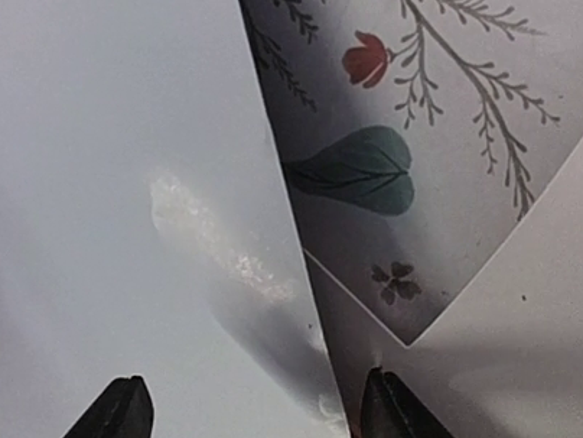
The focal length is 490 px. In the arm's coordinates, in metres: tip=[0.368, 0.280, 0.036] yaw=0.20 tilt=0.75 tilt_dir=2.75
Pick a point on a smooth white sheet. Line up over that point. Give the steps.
Smooth white sheet: at (88, 221)
Going straight down, the gripper lands at: (316, 353)
Offset right in the picture ≈ -0.092 m
Offset up in the picture ≈ 0.023 m
Picture right, in the arm's axes = (cos(yaw), sin(yaw)) = (cos(0.20), sin(0.20)) = (0.980, 0.199)
Picture up, in the arm's axes = (-sin(yaw), cos(yaw)) = (-0.199, 0.980)
Move = offset right × picture right + offset up × picture up = -0.092 × (0.980, 0.199) + 0.023 × (-0.199, 0.980) = (-0.095, 0.004) m
Target = tip + move = (0.368, 0.280) + (-0.095, 0.004) = (0.273, 0.284) m
Distance to move = √((-0.095)² + 0.004²) = 0.095 m
Lined up before moving (within 0.02 m)? 0.095 ≥ 0.02, so no
